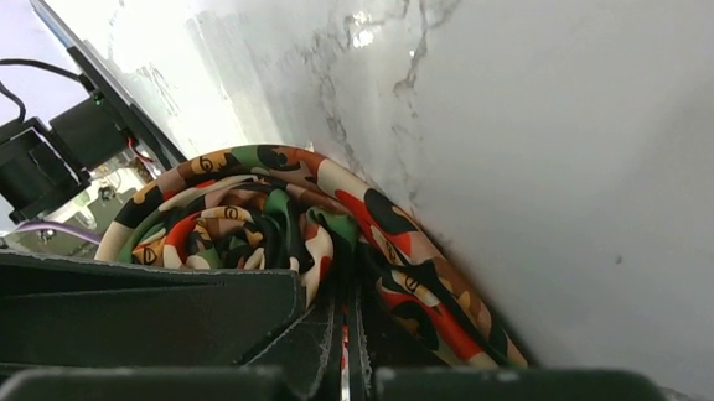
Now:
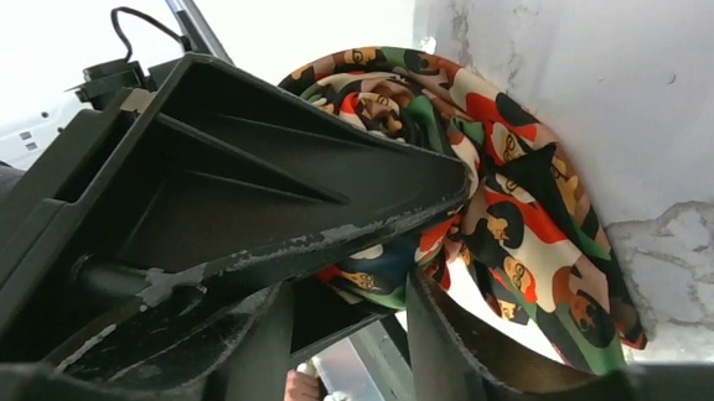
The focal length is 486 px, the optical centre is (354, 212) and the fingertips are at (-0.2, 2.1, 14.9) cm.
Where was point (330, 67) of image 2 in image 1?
[178, 182]
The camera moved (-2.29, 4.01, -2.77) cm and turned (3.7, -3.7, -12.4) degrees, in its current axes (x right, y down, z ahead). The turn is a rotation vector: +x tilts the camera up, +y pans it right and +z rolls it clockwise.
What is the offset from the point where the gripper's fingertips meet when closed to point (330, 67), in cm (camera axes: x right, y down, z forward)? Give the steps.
Same point in image 1: (178, 182)
Lens distortion: small
Corrected for the turn = (178, 182) rotated by (-3.7, 3.7, 12.4) degrees = (220, 181)
Disparity in y = 181 - 67 = 114 px
Pixels from centre = 181 - 212 = -31 px
Depth = (focal length * move down - pixels from centre * move ahead) / disparity = (486 * 4.01 - (-31) * (-2.77)) / 114 = (1948.86 - 85.87) / 114 = 1862.99 / 114 = 16.3 cm
Right of the camera = (x - centre x) * depth / focal length = (330 - 354) * 16.3 / 486 = -0.8 cm
Down from the camera = (y - centre y) * depth / focal length = (67 - 212) * 16.3 / 486 = -4.9 cm
Offset = (right, down, depth) - fingertips = (-0.8, -4.9, 16.3) - (-0.2, 2.1, 14.9) = (-0.6, -7.0, 1.4) cm
Between the fingers? no
